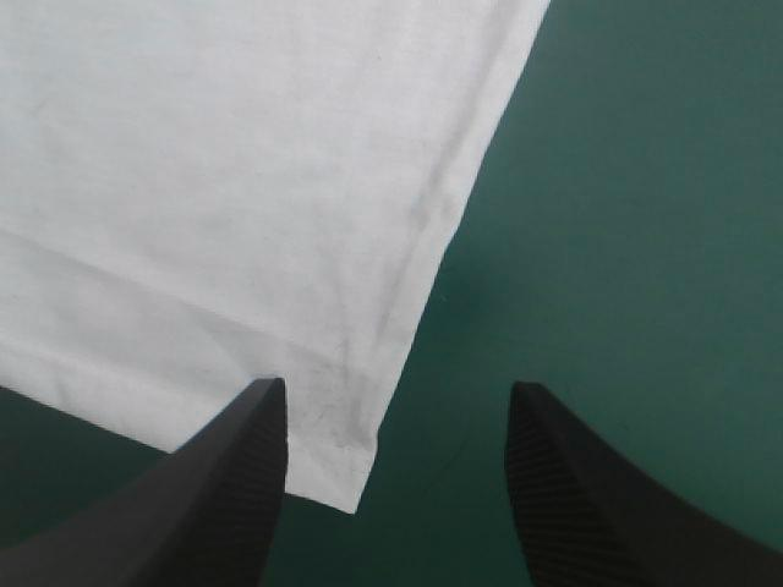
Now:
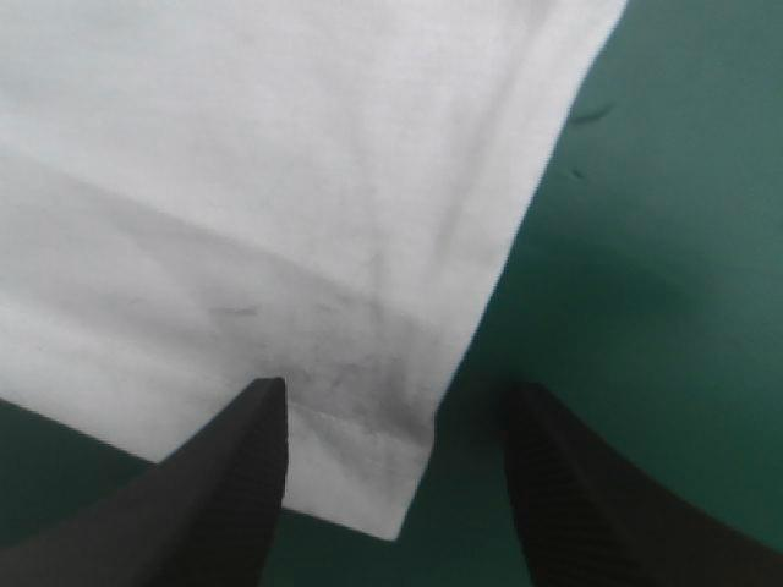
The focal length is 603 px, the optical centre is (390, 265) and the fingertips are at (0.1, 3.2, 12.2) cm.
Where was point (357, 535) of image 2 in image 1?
[332, 511]
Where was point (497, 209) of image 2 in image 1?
[407, 314]
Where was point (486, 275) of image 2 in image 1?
[403, 349]
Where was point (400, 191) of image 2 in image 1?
[358, 306]
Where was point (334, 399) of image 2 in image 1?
[319, 426]
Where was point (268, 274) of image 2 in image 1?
[285, 353]
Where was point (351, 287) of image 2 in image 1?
[331, 359]
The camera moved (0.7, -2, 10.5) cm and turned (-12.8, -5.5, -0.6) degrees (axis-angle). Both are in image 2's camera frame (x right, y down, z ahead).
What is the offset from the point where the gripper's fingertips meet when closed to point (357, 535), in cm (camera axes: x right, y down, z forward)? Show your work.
In image 1: (332, 511)
Lens distortion: small
Corrected for the turn = (332, 511) rotated by (12.8, 5.5, 0.6) degrees = (390, 364)
Shift in y = 364 - 535 = -171 px
Pixels from centre = 364 - 265 = 99 px
Depth = (focal length * move down - pixels from centre * move ahead) / shift = (603 * (-2) - 99 * 10.5) / (-171) = (-1206 - 1039.5) / (-171) = -2245.5 / (-171) = 13.1 cm
Right of the camera = (x - centre x) * depth / focal length = (357 - 390) * 13.1 / 603 = -0.7 cm
Down from the camera = (y - centre y) * depth / focal length = (535 - 265) * 13.1 / 603 = 5.9 cm
From the fingertips = (right, down, depth) - fingertips = (-0.7, 5.9, 13.1) - (0.1, 3.2, 12.2) = (-0.8, 2.7, 0.9) cm
Is that point where the fingertips would close? no
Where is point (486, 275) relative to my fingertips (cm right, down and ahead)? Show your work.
In image 1: (403, 349)
Lens distortion: small
Corrected for the turn = (403, 349) rotated by (12.8, 5.5, 0.6) degrees = (461, 214)
Shift in y = 214 - 275 = -61 px
Pixels from centre = 214 - 265 = -51 px
Depth = (focal length * move down - pixels from centre * move ahead) / shift = (603 * (-2) - (-51) * 10.5) / (-61) = (-1206 - (-535.5)) / (-61) = -670.5 / (-61) = 11.0 cm
Right of the camera = (x - centre x) * depth / focal length = (486 - 390) * 11.0 / 603 = 1.8 cm
Down from the camera = (y - centre y) * depth / focal length = (275 - 265) * 11.0 / 603 = 0.2 cm
From the fingertips = (right, down, depth) - fingertips = (1.8, 0.2, 11.0) - (0.1, 3.2, 12.2) = (1.7, -3.0, -1.2) cm
Is that point where the fingertips would close? no
